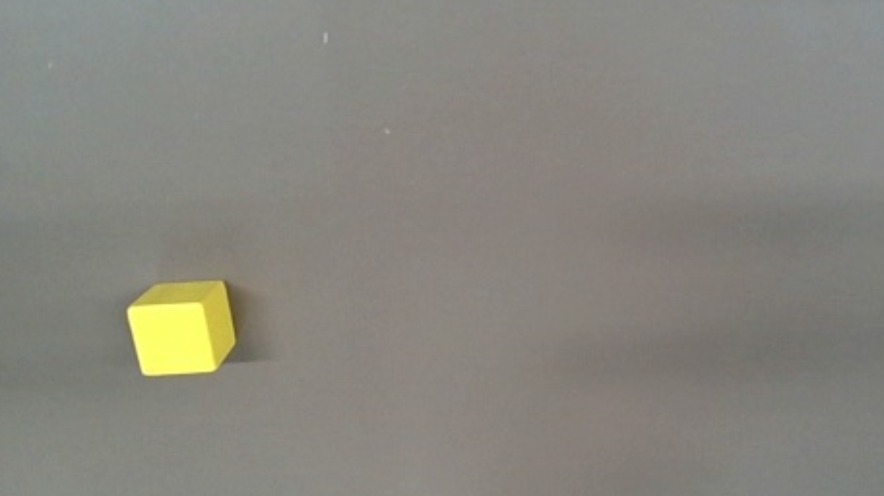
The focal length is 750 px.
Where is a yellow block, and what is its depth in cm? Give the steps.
Pixel: (181, 320)
Opposite edges: (133, 331), (232, 325)
Apparent size = √((232 − 133)² + (331 − 325)²) = 99 px
True size ≈ 6.1 cm
Depth = focal length × true size ÷ apparent size = 750 × 6.1 ÷ 99 = 46.2 cm
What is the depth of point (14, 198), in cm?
49.4
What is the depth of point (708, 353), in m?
0.553
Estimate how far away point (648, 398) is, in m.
0.564
